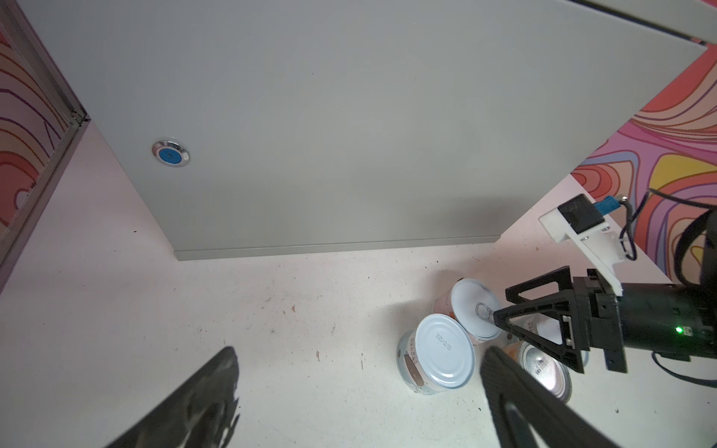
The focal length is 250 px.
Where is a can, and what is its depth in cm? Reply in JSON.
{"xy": [434, 355], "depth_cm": 28.2}
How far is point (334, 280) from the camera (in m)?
0.370
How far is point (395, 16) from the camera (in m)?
0.170
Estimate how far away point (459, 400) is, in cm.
31.8
